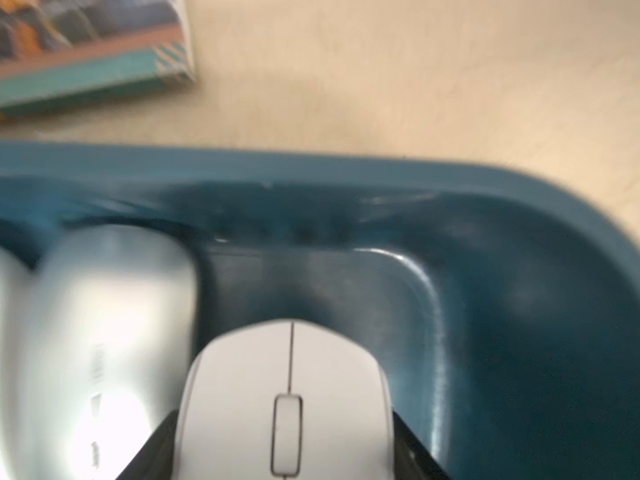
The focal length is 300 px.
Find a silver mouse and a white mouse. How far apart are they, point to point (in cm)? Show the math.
Silver mouse: at (111, 309), depth: about 10.0 cm
White mouse: at (283, 459), depth: about 7.3 cm
Difference in the image plane: about 6.5 cm
Depth difference = 10.0 - 7.3 = 2.7 cm
Total distance = sqrt(difference in the image plane^2 + depth difference^2) = sqrt(6.5^2 + 2.7^2) = 7.0 cm
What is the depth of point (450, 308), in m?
0.121
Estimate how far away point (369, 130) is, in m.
0.120
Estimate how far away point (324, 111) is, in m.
0.119
